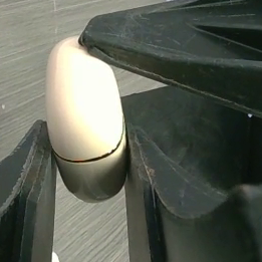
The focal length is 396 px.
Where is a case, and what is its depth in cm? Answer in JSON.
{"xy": [86, 112], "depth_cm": 11.2}
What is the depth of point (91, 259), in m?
0.35
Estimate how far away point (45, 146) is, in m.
0.12
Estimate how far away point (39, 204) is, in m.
0.08
